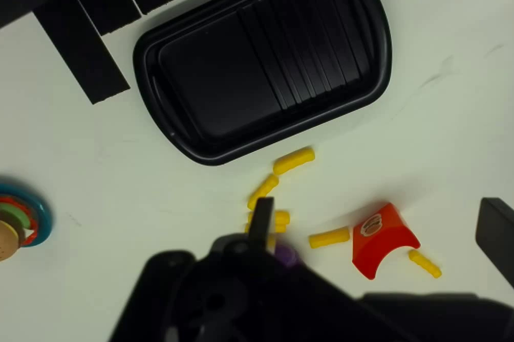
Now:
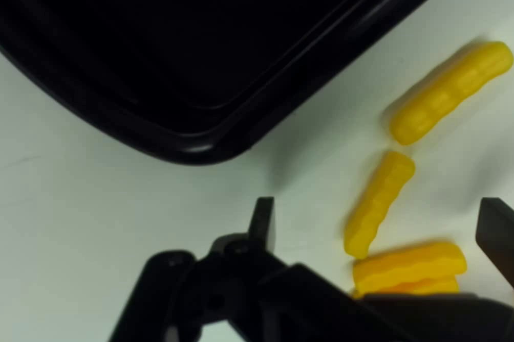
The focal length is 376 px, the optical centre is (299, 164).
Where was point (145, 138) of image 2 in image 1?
[186, 149]
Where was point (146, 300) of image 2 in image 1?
on the gripper
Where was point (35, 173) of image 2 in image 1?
[129, 144]
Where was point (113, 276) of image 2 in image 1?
[146, 192]
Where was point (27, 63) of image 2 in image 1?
[156, 118]
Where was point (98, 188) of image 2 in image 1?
[153, 157]
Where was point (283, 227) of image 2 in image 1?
[223, 189]
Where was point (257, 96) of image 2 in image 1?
[227, 145]
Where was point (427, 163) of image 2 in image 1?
[283, 178]
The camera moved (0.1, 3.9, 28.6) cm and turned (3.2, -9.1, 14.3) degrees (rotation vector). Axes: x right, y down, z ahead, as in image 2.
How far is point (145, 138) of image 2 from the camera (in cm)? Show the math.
Same point in image 1: (186, 149)
Lens distortion: small
Without the rotation = (186, 149) rotated by (-3.2, 9.1, -14.3) degrees = (250, 190)
Shift in x = 250 - 145 = 105 px
Pixels from centre = 250 - 299 = -49 px
Depth = (focal length · move right - pixels from centre · move ahead) / shift = (376 · 0.1 - (-49) · 28.6) / 105 = (37.6 - (-1401.4)) / 105 = 1439 / 105 = 13.7 cm
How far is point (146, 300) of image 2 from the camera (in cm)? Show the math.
Same point in image 1: it moves with the camera, so can't triangulate
Depth ≈ 9.2 cm
